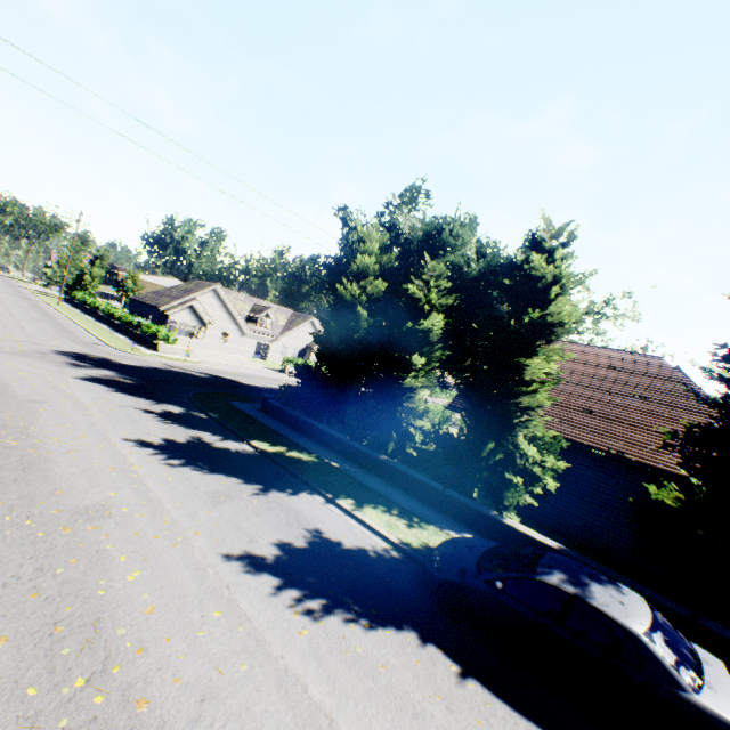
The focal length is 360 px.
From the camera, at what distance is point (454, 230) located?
18.8 metres

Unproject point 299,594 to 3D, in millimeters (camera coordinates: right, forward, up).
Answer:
(-1190, 6625, -4172)

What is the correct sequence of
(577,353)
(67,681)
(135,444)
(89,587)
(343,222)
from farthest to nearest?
1. (343,222)
2. (577,353)
3. (135,444)
4. (89,587)
5. (67,681)

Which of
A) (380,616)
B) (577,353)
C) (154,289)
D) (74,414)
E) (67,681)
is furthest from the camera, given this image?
(154,289)

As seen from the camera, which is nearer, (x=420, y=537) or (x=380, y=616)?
(x=380, y=616)

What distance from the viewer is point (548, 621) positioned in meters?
6.14

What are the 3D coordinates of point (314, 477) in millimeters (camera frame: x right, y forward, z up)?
(-1690, 12156, -3742)

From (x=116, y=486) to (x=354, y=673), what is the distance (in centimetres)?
670

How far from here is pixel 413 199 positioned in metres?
20.3

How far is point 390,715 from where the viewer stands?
4.84m

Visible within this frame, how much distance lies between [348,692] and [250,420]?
518 inches

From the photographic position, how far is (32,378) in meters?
14.7

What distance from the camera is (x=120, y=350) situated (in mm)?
26234

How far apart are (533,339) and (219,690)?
38.0 ft

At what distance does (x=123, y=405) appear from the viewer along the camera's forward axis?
47.5 ft

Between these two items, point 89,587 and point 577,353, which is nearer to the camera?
point 89,587

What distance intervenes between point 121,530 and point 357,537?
515 centimetres

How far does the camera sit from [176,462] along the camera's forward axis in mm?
10656

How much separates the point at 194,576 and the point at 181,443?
6.77m

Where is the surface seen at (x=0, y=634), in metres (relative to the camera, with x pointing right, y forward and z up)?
(-4.51, 4.52, -3.34)

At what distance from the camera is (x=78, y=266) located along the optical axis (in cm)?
7800

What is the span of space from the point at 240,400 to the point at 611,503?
57.7 ft

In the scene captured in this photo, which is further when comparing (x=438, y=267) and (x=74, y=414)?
(x=438, y=267)
